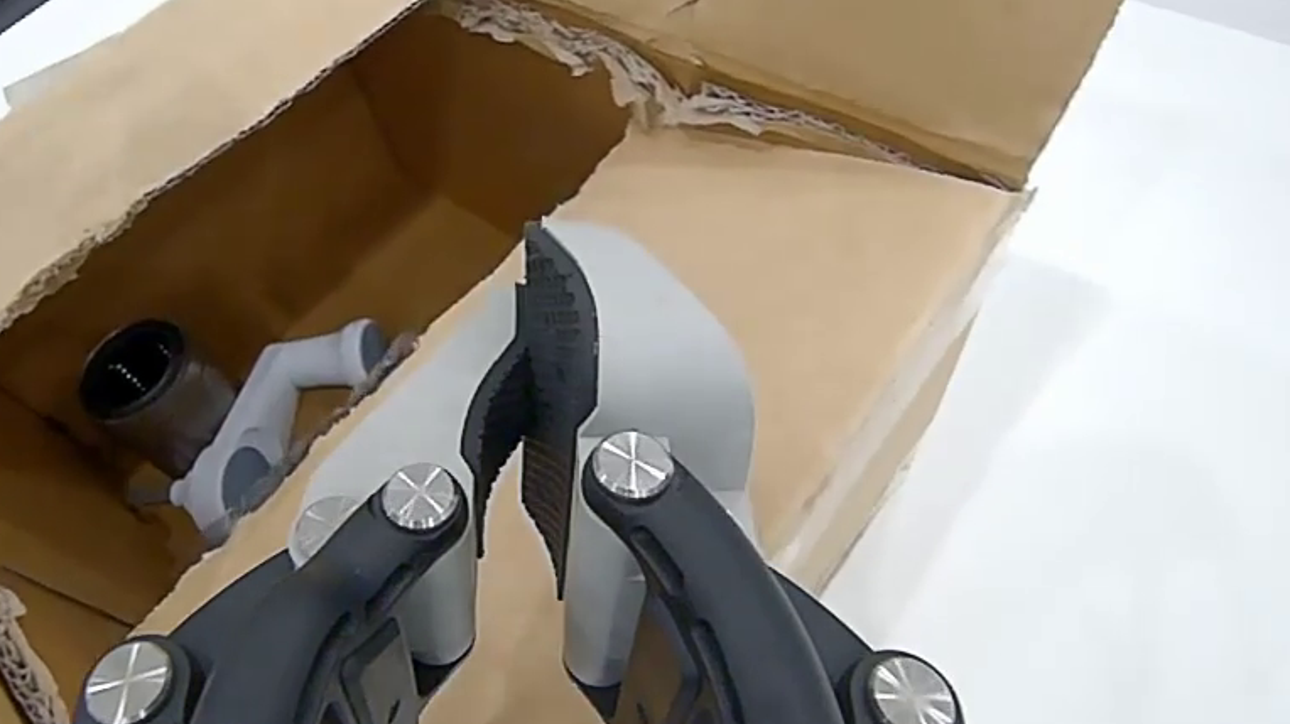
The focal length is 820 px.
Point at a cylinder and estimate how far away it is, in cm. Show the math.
Position in the image: (157, 399)
Edge pixels: (99, 343), (211, 438)
Span in pixels = √((211 - 99)² + (438 - 343)²) = 147 px
Real span ≈ 5.9 cm
Distance from the camera = focal length × real span / span in pixels = 820 × 5.9 / 147 = 32.9 cm
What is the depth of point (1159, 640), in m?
0.257
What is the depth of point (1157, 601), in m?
0.264
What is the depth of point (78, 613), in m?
0.222
